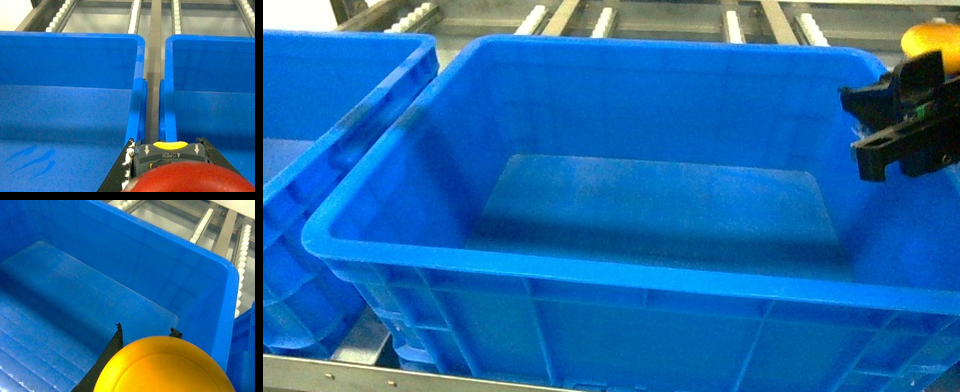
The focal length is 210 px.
### Guess how far the spot at (228, 42) is from the lens.
(1) 26 in
(2) 16 in
(2)

### How far is the spot at (227, 3) from me, looking through this camera?
(1) 19 in
(2) 37 in
(3) 71 in
(4) 136 in
(2)

### Camera distance of the spot at (218, 132)?
(1) 10 in
(2) 18 in
(3) 33 in
(4) 61 in
(2)

### depth from camera for the spot at (42, 186)
(1) 16 in
(2) 8 in
(1)

### Straight-line distance, the spot at (42, 186) to the red button at (190, 190)?
(1) 16 in
(2) 59 in
(3) 31 in
(1)

### distance camera the spot at (49, 153)
(1) 37 in
(2) 18 in
(2)

### Depth estimate for the spot at (223, 123), please.
(1) 34 in
(2) 18 in
(2)

